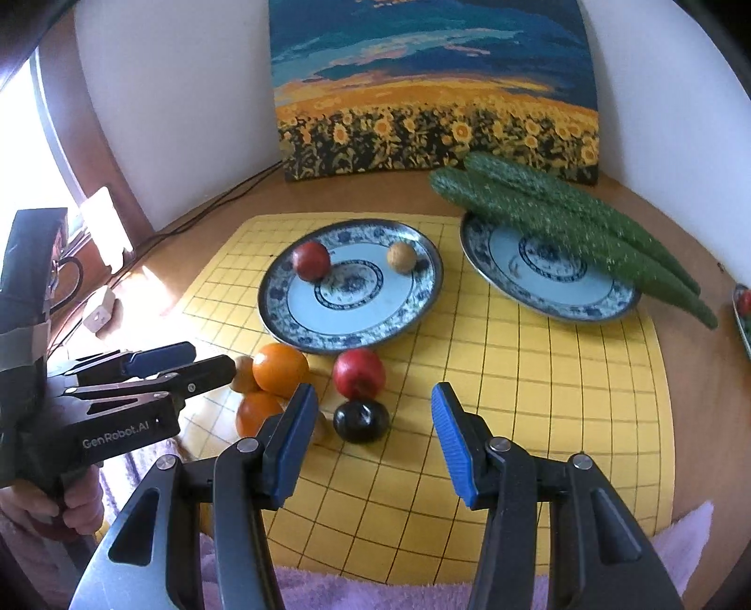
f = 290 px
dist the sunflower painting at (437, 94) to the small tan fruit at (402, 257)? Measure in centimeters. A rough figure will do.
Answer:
28 centimeters
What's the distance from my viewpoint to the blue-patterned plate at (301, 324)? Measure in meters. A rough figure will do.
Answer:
0.21 meters
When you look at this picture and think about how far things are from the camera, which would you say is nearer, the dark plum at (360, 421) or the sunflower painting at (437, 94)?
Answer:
The dark plum
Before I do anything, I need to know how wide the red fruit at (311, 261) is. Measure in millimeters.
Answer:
31 millimeters
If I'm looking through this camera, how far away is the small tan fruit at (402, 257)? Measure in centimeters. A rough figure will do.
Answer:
22 centimeters
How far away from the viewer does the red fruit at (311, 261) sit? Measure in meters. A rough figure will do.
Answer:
0.22 meters
